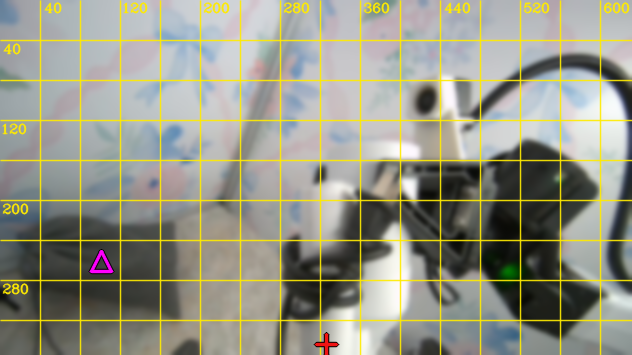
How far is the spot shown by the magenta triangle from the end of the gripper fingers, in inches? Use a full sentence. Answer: From the end effector fingertips to the spot shown by the magenta triangle it is 16.6 inches.
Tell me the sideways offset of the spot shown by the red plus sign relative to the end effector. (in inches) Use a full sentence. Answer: Measured sideways from the fingers, the position of the spot shown by the red plus sign is 0.4 inches to the right.
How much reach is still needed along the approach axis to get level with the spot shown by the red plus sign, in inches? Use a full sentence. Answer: Projected onto the approach axis, the distance from the fingertips to the spot shown by the red plus sign comes to 1.5 inches.
